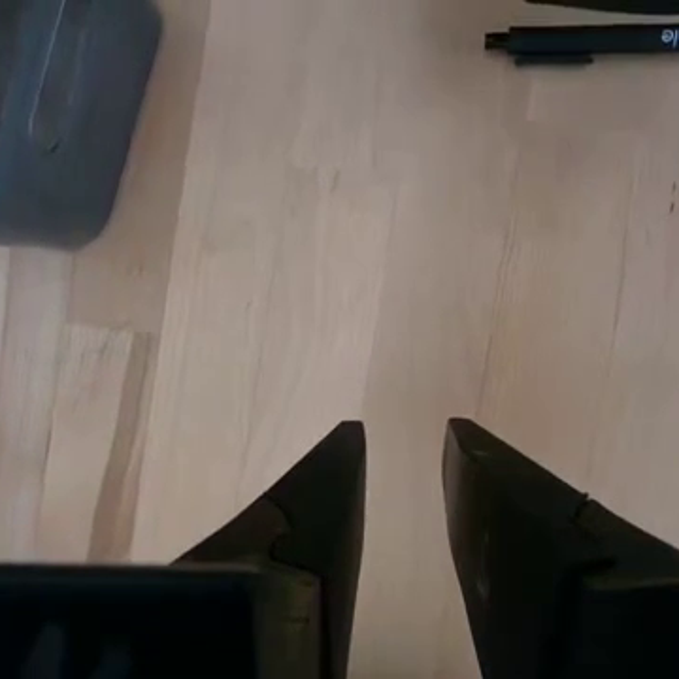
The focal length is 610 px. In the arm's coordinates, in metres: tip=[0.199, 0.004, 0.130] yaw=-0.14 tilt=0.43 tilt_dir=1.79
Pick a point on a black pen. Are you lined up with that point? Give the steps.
Black pen: at (564, 44)
Spot straight below the gripper: (428, 409)
Error right in the picture: about 0.055 m
Error up in the picture: about 0.139 m
Picture right, in the arm's axes = (cos(yaw), sin(yaw)) = (cos(-0.14), sin(-0.14)) = (0.990, -0.140)
Picture up, in the arm's axes = (-sin(yaw), cos(yaw)) = (0.140, 0.990)
Move = error right * picture right + error up * picture up = 0.055 * (0.990, -0.140) + 0.139 * (0.140, 0.990) = (0.074, 0.130) m
Goal = tip + move = (0.199, 0.004) + (0.074, 0.130) = (0.273, 0.134) m
Distance to move = sqrt(0.074^2 + 0.130^2) = 0.150 m
Lined up (within 0.02 m)? 0.150 >= 0.02, so no
